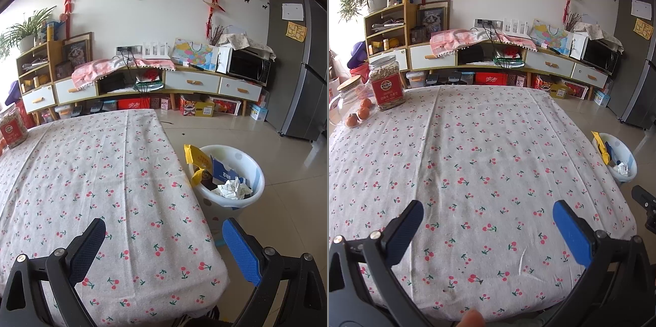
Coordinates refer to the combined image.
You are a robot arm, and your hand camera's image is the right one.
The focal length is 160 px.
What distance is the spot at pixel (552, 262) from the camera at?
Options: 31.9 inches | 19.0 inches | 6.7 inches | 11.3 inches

6.7 inches

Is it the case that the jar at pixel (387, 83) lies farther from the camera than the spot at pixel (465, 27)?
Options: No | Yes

No

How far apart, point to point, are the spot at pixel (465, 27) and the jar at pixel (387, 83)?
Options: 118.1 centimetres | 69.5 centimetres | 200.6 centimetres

118.1 centimetres

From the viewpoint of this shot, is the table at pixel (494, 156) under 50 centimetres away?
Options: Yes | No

Yes

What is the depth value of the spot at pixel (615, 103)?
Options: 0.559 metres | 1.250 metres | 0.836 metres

1.250 metres

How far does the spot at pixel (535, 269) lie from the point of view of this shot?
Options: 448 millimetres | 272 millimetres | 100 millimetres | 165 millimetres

165 millimetres

